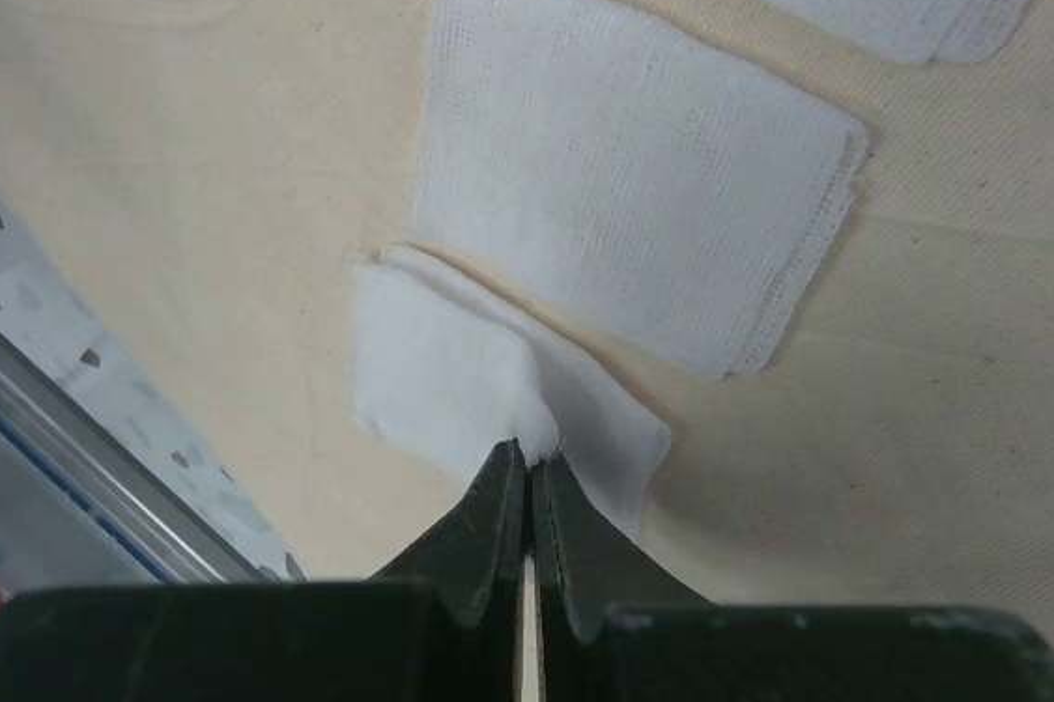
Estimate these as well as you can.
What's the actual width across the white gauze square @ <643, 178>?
About 0.068 metres
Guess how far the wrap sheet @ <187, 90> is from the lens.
About 0.155 metres
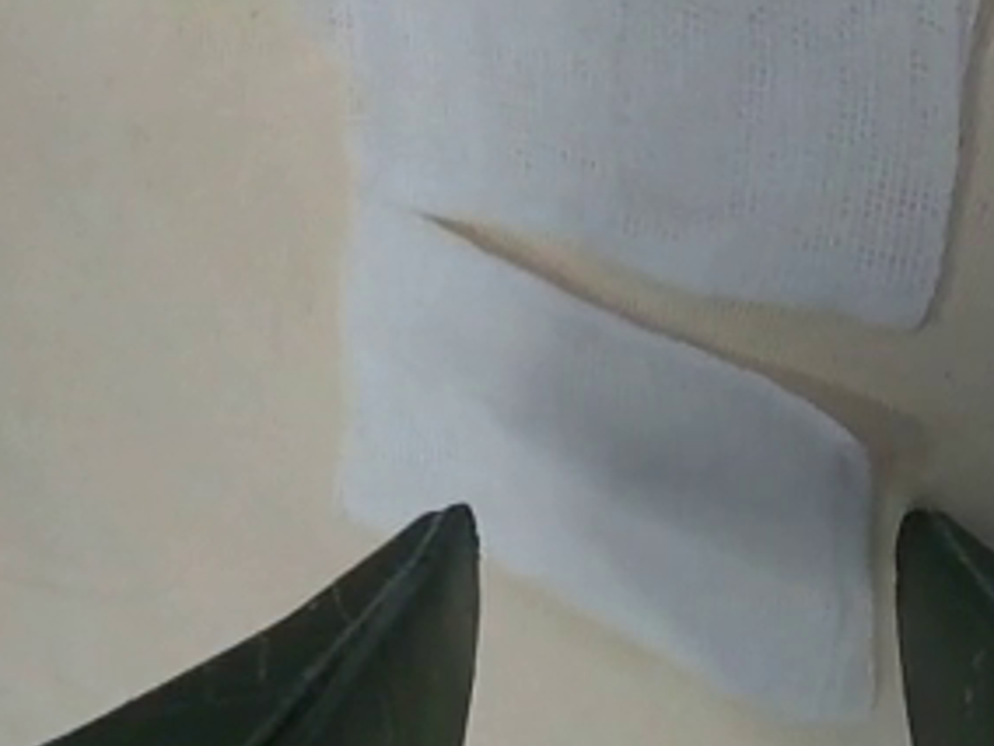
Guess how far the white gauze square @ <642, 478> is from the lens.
About 0.162 metres
